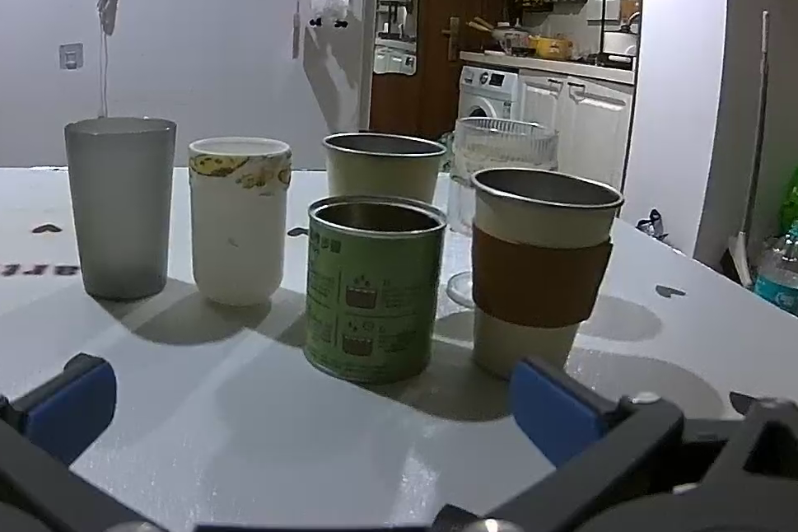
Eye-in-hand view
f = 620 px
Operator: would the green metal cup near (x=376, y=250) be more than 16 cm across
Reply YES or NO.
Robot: NO
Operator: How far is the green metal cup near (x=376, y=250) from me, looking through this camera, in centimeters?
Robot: About 29.4 cm from the camera.
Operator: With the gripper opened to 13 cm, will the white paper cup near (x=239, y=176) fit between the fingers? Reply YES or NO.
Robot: YES
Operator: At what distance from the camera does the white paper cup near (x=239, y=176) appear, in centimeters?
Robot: Approximately 35.8 cm.
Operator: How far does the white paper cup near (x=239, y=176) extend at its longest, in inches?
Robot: I'd say 4.3 in.
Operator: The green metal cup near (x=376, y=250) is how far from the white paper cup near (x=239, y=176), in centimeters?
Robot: Looks like 10.6 cm.
